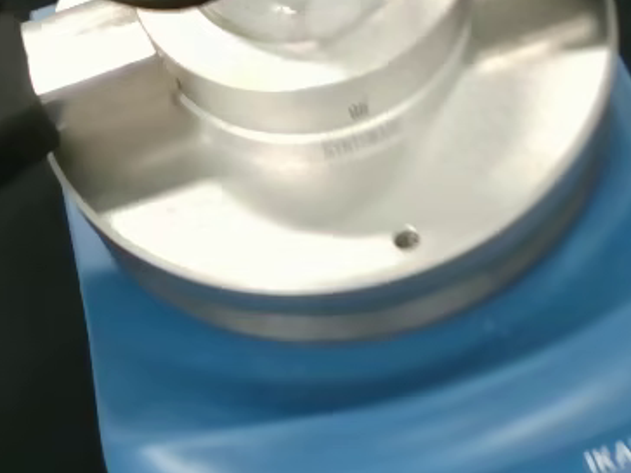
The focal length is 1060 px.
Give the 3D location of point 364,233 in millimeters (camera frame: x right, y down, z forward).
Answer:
(11, -1, 229)

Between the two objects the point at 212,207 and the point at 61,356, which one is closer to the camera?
the point at 212,207

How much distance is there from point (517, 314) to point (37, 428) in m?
0.153

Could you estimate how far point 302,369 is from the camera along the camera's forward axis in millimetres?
250

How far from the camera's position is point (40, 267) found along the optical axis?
0.348 metres

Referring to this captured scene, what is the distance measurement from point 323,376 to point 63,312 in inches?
4.78

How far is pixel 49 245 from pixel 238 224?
13.8 cm

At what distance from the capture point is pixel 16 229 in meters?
0.357

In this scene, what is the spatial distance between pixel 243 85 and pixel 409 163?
0.042m

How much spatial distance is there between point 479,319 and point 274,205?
57mm

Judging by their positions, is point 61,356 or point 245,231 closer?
point 245,231

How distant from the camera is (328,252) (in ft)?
0.748

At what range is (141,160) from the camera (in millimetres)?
240

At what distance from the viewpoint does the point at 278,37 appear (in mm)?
211

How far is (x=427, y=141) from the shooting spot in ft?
0.762

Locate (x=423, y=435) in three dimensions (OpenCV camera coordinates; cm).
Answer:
(2.5, 4.6, 24.5)

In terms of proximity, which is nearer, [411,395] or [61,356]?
[411,395]

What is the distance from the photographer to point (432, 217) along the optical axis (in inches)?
9.02

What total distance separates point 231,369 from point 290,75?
0.252 feet

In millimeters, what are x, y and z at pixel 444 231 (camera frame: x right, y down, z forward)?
(28, -1, 227)

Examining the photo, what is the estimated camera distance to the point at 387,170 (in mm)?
231
